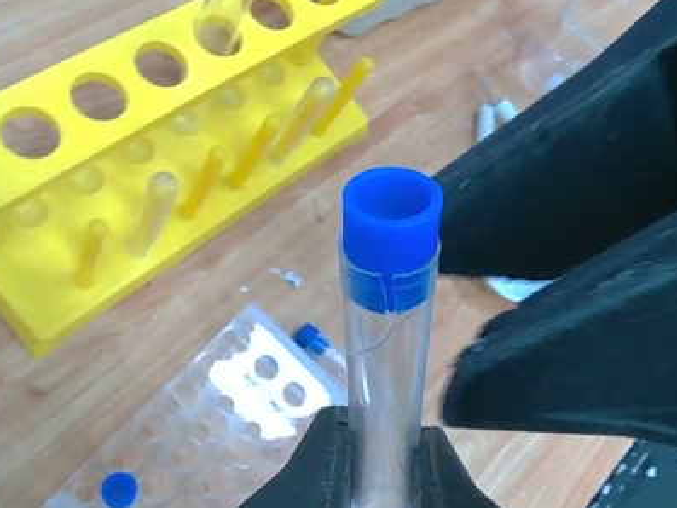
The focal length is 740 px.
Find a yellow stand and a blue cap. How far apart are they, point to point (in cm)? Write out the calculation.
Yellow stand: at (106, 198), depth ≈ 36.4 cm
Blue cap: at (393, 195), depth ≈ 9.2 cm
Gap across the image ≈ 15.0 cm
Depth gap = 36.4 − 9.2 = 27.2 cm
Distance = √(gap across the image² + depth gap²) = √(15.0² + 27.2²) = 31.1 cm
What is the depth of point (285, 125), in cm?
37.6
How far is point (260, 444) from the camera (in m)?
0.380
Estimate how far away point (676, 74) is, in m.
0.106
